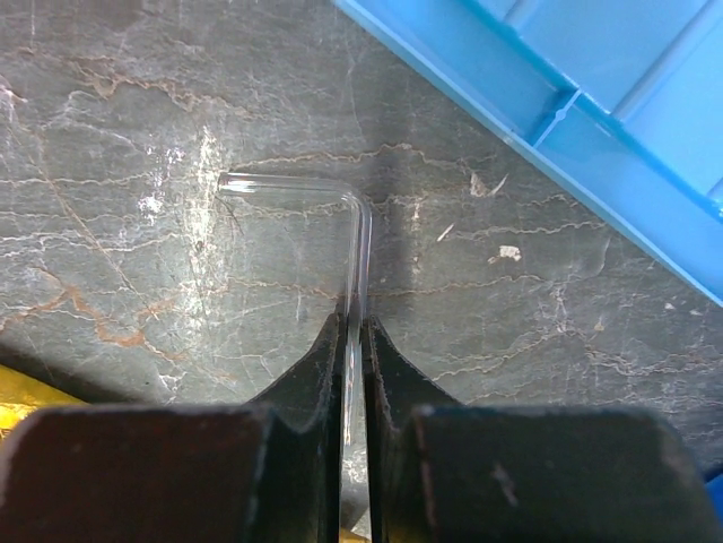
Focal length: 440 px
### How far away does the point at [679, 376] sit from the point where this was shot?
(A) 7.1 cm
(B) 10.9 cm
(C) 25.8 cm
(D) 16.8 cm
D

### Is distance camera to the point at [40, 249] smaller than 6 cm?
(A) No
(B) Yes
A

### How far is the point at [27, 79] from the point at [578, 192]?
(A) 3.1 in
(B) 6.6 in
B

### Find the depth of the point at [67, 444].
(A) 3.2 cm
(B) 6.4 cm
A

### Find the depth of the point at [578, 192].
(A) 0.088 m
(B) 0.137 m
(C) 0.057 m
B

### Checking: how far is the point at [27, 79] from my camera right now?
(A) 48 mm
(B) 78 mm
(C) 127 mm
C

